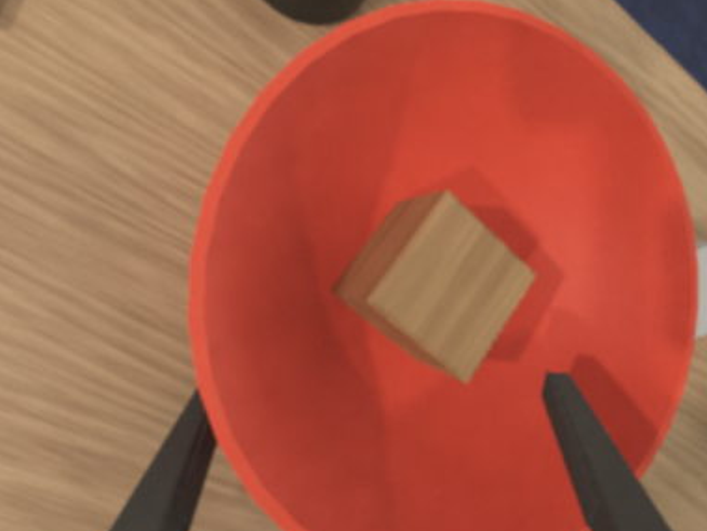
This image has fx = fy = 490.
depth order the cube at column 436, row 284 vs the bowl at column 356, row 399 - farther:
bowl
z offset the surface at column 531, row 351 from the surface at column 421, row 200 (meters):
0.032
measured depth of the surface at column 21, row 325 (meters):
0.137
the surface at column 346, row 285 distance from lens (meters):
0.145
